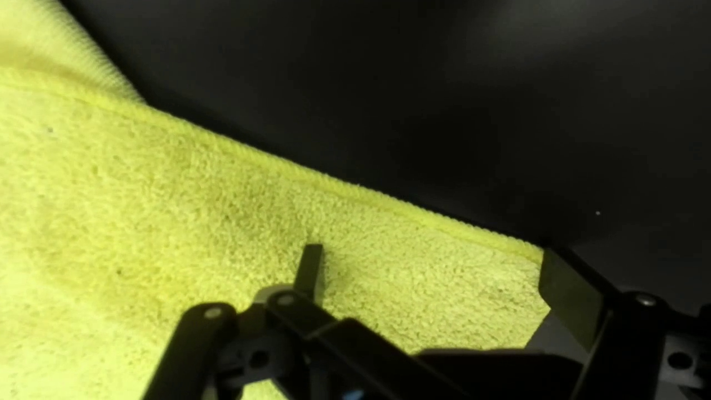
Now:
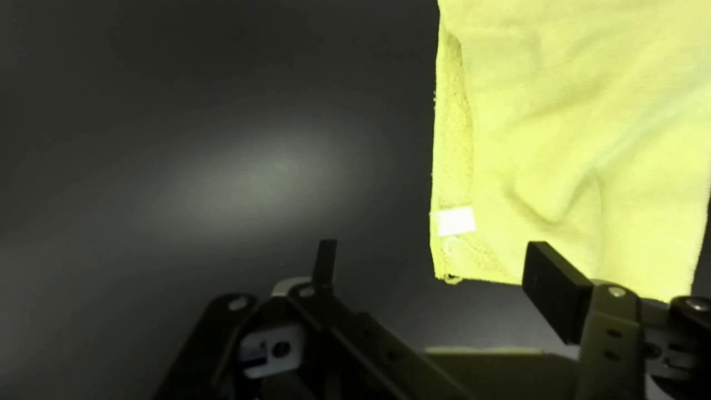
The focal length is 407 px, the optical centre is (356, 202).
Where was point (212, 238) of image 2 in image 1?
out of view
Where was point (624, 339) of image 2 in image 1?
on the gripper
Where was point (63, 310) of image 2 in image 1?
out of view
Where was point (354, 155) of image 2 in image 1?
out of view
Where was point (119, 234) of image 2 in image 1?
out of view
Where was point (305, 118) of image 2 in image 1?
out of view
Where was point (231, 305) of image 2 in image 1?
on the gripper
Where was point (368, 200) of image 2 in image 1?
out of view
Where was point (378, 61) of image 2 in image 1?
out of view
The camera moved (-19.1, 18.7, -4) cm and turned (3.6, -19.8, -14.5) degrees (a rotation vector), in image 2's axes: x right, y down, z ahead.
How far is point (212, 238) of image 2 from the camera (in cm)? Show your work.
Match in image 1: out of view, so can't triangulate
Depth ≈ 37.6 cm
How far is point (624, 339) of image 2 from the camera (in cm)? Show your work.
Match in image 1: it moves with the camera, so can't triangulate
Depth ≈ 9.2 cm
